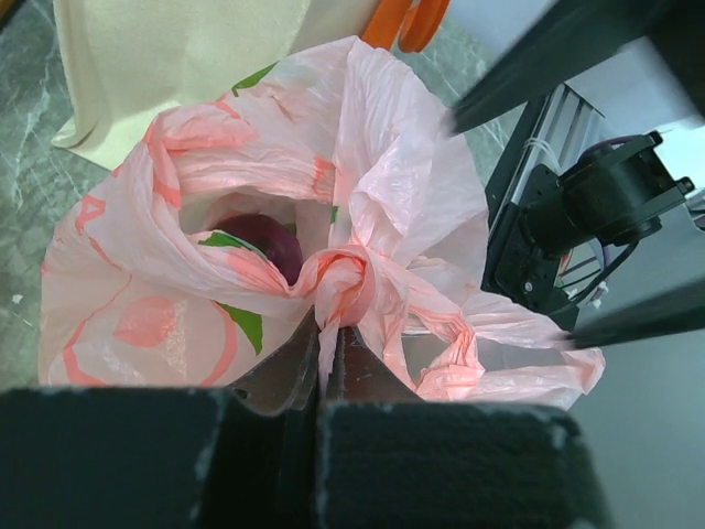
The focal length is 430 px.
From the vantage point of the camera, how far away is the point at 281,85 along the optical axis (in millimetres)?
193

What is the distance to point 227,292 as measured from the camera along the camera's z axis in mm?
136

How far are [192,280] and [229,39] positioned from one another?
182 mm

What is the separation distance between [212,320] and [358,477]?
5.20 inches

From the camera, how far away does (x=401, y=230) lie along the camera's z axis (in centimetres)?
16.0

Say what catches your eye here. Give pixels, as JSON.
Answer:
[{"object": "purple vegetable", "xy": [266, 236]}]

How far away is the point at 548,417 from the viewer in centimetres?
3.3

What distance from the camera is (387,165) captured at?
0.529ft

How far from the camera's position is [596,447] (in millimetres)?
420

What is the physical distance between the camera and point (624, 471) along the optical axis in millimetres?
423

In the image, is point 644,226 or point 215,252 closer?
point 215,252

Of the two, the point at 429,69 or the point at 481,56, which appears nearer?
the point at 429,69

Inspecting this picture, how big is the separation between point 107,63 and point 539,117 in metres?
0.529

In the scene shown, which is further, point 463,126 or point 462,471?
point 463,126

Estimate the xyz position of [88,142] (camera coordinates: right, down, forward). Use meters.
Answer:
(-0.198, -0.094, 0.322)

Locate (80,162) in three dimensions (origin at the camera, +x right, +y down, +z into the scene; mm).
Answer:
(-206, -80, 325)

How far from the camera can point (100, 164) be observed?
1.073 feet

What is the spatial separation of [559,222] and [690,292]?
1.142 feet
